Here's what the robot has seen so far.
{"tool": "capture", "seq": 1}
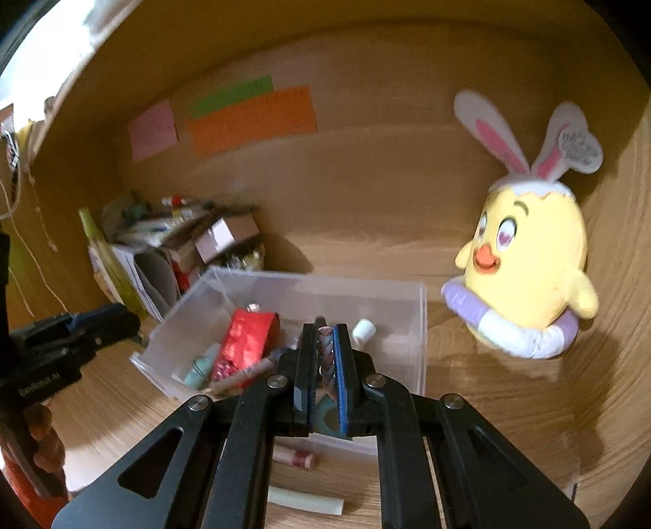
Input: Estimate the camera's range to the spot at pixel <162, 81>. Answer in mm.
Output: 252 mm
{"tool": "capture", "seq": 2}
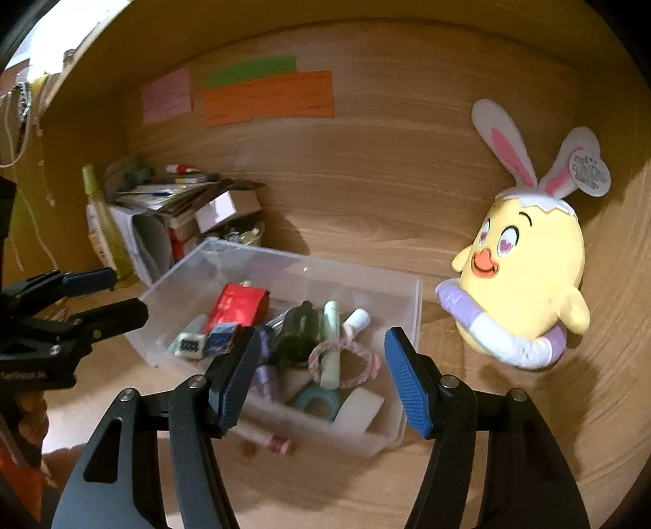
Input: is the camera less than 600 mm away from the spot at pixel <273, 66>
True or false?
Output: True
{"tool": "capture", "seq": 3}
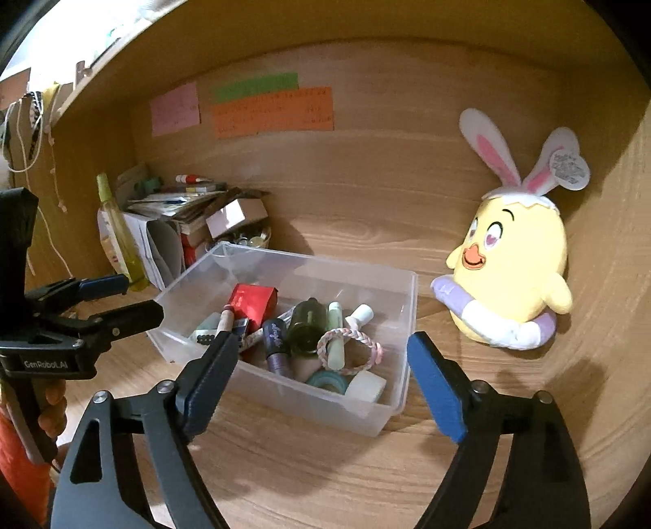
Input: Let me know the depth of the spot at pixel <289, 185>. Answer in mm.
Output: 374 mm
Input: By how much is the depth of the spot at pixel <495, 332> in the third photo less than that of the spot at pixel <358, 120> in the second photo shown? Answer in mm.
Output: 84 mm
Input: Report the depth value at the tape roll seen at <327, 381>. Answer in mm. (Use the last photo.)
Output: 221 mm
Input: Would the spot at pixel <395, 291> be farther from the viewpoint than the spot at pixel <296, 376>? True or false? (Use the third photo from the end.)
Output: True
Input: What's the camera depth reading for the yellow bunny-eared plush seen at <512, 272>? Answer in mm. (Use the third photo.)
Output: 183 mm
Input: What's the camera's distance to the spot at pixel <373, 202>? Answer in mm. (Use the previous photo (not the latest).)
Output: 322 mm
